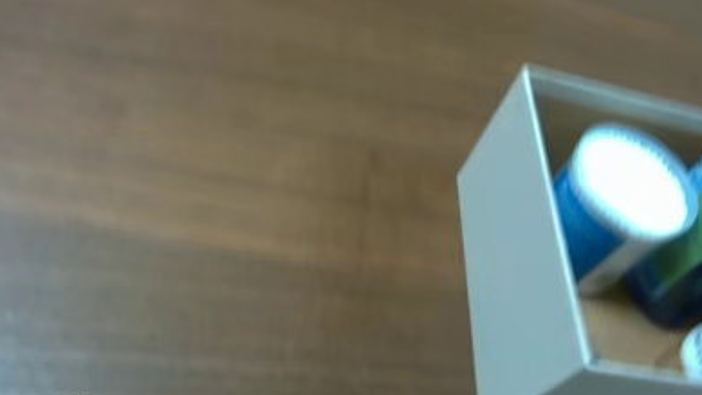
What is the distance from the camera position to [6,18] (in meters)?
0.41

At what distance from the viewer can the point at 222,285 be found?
1.074ft

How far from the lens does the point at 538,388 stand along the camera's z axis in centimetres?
25.9

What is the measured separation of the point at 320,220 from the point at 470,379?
0.13 m

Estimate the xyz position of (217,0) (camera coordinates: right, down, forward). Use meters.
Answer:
(-0.105, -0.155, 0.476)

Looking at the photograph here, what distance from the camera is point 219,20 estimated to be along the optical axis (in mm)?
462

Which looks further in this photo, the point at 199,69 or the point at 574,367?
the point at 199,69

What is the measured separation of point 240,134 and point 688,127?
292 millimetres

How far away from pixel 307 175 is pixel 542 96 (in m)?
0.16

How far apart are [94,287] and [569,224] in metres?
0.27

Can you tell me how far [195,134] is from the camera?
0.39m

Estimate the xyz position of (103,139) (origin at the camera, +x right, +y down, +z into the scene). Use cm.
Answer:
(-15.1, -3.5, 36.8)

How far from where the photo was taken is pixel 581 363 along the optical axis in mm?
230

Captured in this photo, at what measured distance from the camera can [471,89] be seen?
0.49 metres

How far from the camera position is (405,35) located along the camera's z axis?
51.0 centimetres

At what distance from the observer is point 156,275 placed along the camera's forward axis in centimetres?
32.1

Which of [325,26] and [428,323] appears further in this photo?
[325,26]

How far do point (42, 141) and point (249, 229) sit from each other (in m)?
0.13

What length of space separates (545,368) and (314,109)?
0.25 m

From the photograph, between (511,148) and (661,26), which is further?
(661,26)

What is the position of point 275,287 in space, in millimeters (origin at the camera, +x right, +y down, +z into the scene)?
(-43, 52, 334)

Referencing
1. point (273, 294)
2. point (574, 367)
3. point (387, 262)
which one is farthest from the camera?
point (387, 262)

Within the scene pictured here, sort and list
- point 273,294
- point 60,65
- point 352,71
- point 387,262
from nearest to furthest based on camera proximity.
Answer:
point 273,294 < point 387,262 < point 60,65 < point 352,71
